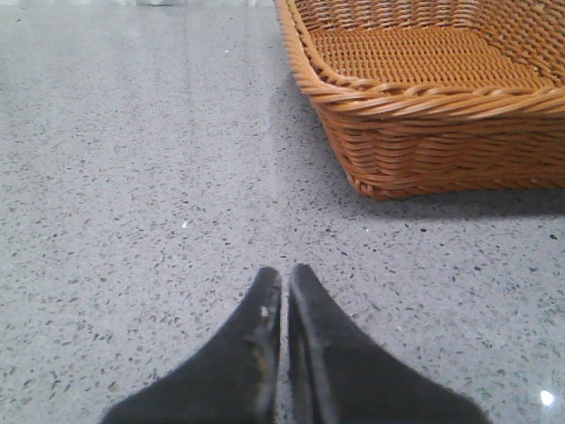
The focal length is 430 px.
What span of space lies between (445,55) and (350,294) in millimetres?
291

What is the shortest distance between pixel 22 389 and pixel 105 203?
0.101m

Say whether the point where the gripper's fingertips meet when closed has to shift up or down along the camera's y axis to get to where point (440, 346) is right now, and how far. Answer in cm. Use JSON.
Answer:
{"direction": "down", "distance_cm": 2.1}

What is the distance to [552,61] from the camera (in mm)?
339

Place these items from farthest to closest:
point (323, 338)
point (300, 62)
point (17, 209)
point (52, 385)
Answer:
point (17, 209), point (300, 62), point (52, 385), point (323, 338)

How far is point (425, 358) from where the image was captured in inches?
5.98

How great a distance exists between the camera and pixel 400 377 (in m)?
0.062

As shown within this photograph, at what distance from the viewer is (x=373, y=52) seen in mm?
395

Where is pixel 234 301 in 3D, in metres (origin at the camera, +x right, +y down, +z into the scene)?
(-0.019, 0.042, 0.172)

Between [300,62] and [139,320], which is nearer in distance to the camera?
[139,320]

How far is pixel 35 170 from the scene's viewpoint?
0.824 ft

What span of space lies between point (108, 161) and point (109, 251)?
3.23 inches

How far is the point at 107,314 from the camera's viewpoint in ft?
0.547

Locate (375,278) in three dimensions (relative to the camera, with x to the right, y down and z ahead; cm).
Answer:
(3.9, 3.5, 18.2)

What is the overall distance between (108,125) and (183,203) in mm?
112

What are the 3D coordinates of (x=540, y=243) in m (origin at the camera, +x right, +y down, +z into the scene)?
(0.118, 0.022, 0.201)

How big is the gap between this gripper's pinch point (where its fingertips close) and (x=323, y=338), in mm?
42

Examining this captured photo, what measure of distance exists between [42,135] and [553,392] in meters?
0.301

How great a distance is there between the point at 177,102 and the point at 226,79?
5.8 centimetres

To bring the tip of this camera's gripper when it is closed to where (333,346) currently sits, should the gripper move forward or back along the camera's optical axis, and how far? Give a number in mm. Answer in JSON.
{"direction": "back", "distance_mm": 44}

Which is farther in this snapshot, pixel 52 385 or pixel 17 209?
pixel 17 209

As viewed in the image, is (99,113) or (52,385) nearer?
(52,385)

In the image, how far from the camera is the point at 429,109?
0.167 meters

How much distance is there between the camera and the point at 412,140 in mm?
189

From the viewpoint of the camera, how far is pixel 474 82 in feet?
1.096

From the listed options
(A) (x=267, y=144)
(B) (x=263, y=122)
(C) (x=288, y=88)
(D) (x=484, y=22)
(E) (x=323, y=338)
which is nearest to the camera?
(E) (x=323, y=338)

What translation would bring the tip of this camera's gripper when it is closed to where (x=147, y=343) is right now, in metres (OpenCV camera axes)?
(-0.048, 0.020, 0.040)
